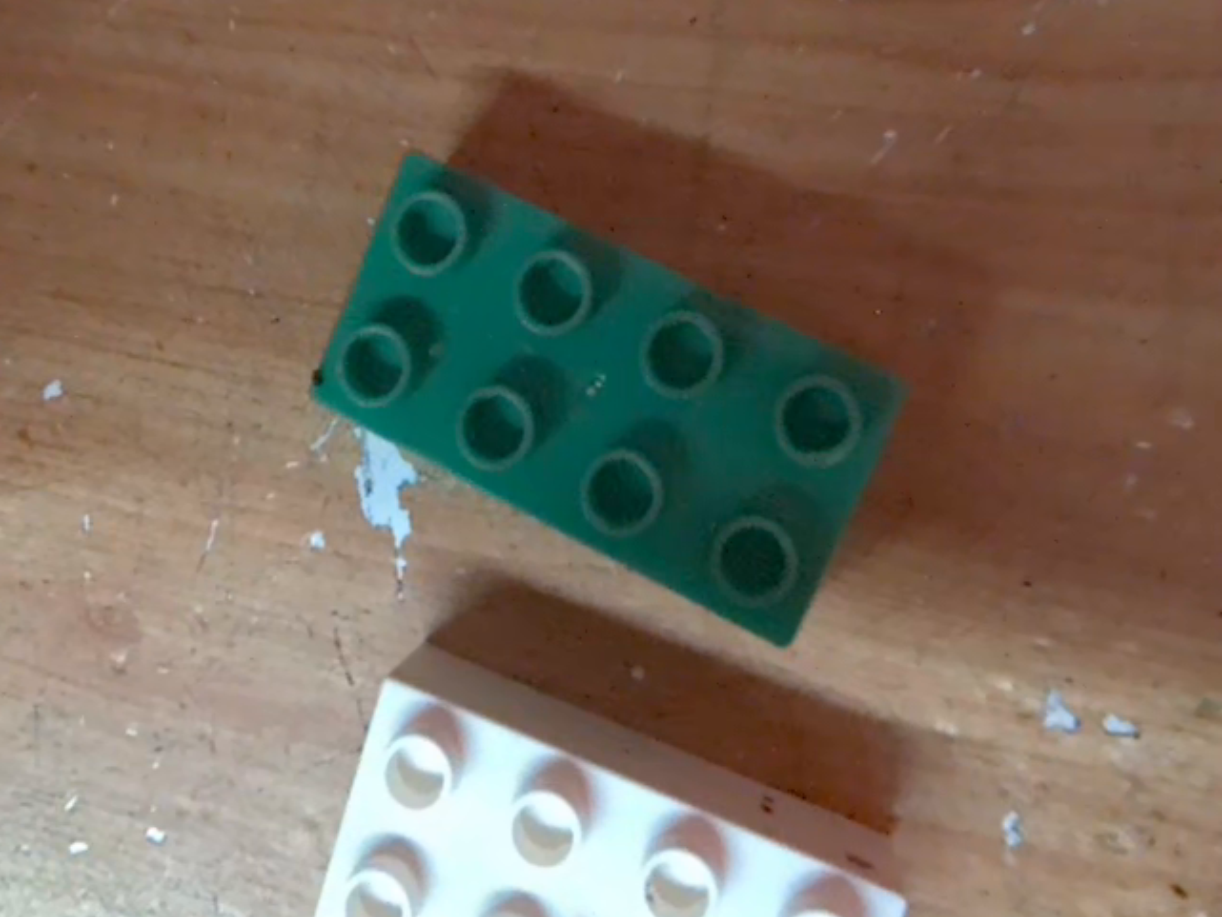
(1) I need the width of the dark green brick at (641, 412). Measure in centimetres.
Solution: 3.1 centimetres
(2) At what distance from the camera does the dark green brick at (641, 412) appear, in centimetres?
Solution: 15.0 centimetres
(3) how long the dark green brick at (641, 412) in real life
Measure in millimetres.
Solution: 63 millimetres
